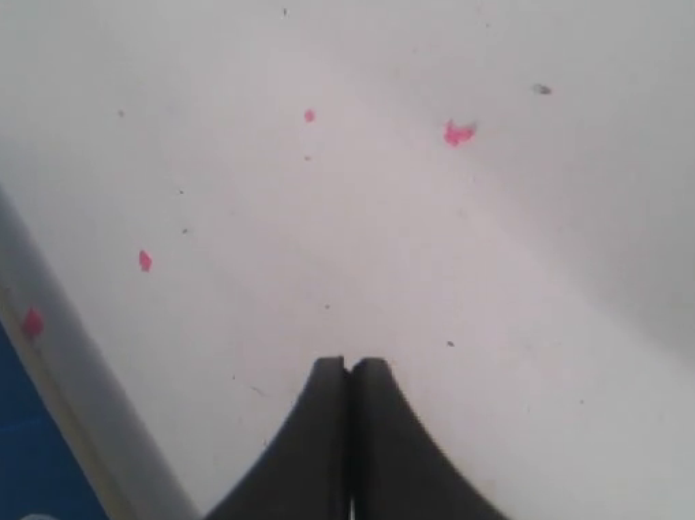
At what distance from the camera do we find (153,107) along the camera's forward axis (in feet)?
0.876

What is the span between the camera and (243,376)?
0.798 feet

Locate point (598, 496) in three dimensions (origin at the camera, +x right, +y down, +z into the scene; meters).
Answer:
(0.064, 0.060, 0.176)

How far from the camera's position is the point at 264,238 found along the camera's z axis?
0.237m

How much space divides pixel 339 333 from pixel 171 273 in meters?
0.081

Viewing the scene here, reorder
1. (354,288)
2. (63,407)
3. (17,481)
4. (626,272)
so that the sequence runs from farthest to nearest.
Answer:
1. (63,407)
2. (17,481)
3. (354,288)
4. (626,272)

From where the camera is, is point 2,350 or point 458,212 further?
point 2,350

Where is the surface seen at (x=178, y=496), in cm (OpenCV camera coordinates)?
(-6.5, 9.0, 26.2)

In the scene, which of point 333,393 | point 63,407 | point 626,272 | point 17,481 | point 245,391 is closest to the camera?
point 333,393

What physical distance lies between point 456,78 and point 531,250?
2.17 inches

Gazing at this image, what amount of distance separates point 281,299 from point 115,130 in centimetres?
11.1

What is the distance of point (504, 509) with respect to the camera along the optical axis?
19.0cm

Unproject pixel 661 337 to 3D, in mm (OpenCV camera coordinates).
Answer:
(77, 19, 168)

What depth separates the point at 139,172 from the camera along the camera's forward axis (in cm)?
27.2

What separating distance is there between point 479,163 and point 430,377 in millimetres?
65

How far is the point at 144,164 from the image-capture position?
270mm

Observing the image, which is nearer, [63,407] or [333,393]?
[333,393]

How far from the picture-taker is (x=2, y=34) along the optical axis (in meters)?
0.323

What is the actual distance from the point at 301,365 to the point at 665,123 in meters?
0.133

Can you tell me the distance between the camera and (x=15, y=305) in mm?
321

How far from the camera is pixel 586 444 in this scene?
17.8cm

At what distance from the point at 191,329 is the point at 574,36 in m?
0.167

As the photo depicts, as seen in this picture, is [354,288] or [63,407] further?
[63,407]
